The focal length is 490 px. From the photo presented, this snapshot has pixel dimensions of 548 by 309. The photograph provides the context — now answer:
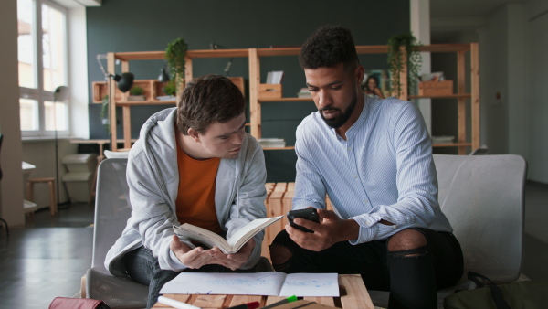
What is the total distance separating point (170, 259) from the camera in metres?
1.51

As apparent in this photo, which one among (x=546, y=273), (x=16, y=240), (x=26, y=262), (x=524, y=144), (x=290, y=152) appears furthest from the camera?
(x=524, y=144)

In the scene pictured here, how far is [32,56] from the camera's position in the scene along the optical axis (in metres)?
6.88

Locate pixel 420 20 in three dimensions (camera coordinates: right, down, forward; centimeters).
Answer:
(218, -199, 724)

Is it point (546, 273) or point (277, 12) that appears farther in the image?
point (277, 12)

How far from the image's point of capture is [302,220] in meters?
1.44

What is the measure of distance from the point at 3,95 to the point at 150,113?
2630 millimetres

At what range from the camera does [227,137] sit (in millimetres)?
1642

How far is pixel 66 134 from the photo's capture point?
25.1 ft

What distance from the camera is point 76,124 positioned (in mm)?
7832

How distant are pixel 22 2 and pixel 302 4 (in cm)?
400

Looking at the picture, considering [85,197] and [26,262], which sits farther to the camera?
[85,197]

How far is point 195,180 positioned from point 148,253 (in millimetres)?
305

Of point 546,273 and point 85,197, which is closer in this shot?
point 546,273

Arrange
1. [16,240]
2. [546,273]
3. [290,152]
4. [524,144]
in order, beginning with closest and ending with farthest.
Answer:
[546,273] → [16,240] → [290,152] → [524,144]

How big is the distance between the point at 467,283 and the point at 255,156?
34.1 inches

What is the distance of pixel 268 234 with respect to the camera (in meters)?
2.86

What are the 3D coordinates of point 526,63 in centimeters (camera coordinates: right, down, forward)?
(433, -156, 836)

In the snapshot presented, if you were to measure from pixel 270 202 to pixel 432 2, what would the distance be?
6806 millimetres

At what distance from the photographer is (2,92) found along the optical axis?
5.17 m

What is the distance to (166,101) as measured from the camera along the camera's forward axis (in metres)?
5.34

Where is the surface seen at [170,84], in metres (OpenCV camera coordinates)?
(-1.17, -0.79, 5.48)

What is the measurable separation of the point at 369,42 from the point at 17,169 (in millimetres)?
5064
